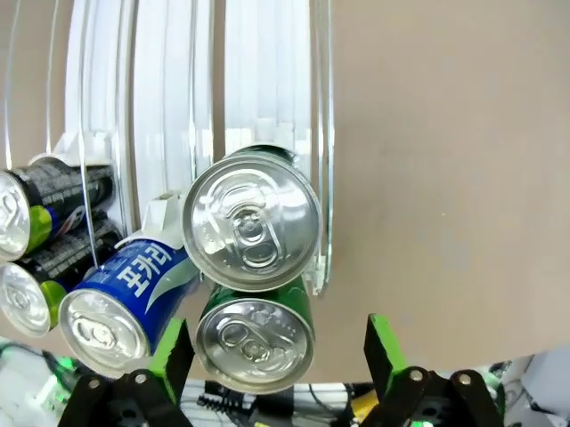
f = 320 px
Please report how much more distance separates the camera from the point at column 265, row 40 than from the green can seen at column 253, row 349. Roughly 91 millimetres.
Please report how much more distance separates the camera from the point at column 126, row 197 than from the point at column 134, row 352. Roughly 115 millimetres.
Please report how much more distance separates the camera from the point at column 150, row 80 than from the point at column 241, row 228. Roughly 110 millimetres.
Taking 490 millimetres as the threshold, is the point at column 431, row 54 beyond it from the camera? No.
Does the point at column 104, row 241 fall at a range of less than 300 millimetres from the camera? Yes.
